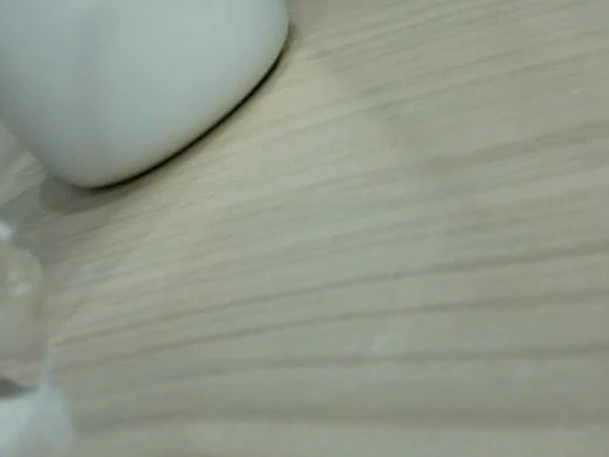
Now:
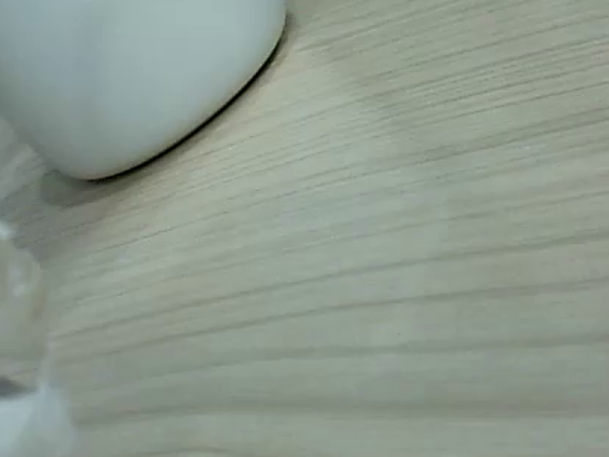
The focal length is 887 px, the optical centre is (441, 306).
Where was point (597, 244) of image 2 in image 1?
[599, 257]
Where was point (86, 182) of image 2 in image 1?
[86, 190]
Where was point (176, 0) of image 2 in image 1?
[180, 8]
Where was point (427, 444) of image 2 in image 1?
[428, 453]
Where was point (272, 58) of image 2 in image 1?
[275, 67]
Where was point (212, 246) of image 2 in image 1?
[212, 254]
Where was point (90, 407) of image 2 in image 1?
[89, 413]
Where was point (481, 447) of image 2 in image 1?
[481, 456]
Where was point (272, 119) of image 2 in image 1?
[274, 128]
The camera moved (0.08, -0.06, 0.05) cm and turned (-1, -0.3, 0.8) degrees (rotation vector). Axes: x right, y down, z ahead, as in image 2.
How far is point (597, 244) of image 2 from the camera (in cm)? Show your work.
Match in image 1: (599, 257)
Lens distortion: small
Without the rotation = (599, 257) rotated by (1, 0.3, -0.8) degrees = (603, 239)
Parallax in x = 603 − 597 = 6 px, too small to triangulate
Depth by eye ≈ 10.7 cm
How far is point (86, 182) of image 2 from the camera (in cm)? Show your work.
Match in image 1: (86, 190)
Lens distortion: too large to triangulate
Depth by eye ≈ 21.9 cm
